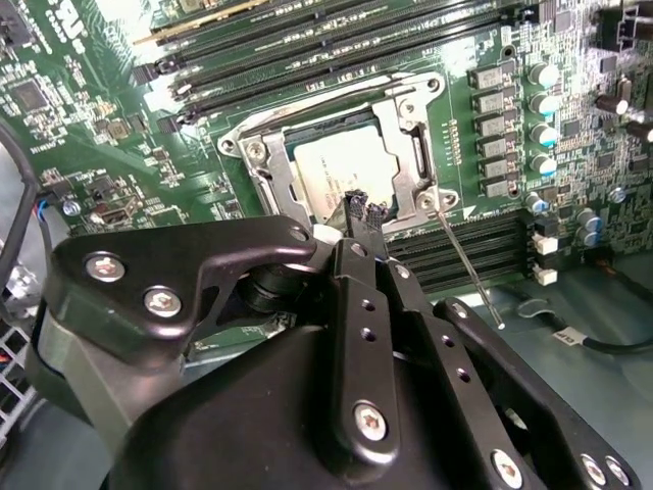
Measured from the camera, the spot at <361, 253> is 12.8 centimetres away.
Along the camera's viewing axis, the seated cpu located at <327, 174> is 18.4 centimetres out.
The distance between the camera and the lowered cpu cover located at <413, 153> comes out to 18.2 centimetres.
